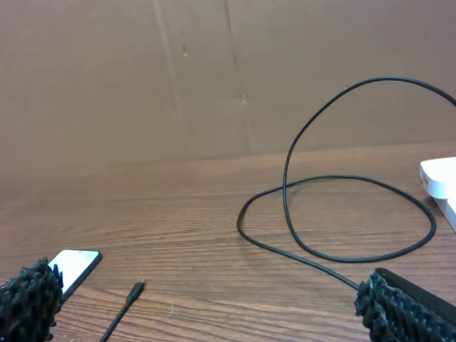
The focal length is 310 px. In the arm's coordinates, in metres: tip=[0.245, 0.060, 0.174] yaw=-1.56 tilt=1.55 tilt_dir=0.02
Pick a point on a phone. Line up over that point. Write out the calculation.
Phone: at (76, 261)
Spot straight below the gripper: below the image
Gap right in the image: about -0.243 m
Gap up in the image: about 0.256 m
Image right, in the arm's axes = (cos(yaw), sin(yaw)) = (cos(-1.56), sin(-1.56)) = (0.011, -1.000)
Image up, in the arm's axes = (-sin(yaw), cos(yaw)) = (1.000, 0.011)
Move = gap right * image right + gap up * image up = -0.243 * (0.011, -1.000) + 0.256 * (1.000, 0.011) = (0.253, 0.246) m
Target = tip + move = (0.245, 0.060) + (0.253, 0.246) = (0.498, 0.306) m
Distance to move = sqrt(0.253^2 + 0.246^2) = 0.353 m
Already lined up (within 0.02 m)? 0.353 >= 0.02, so no
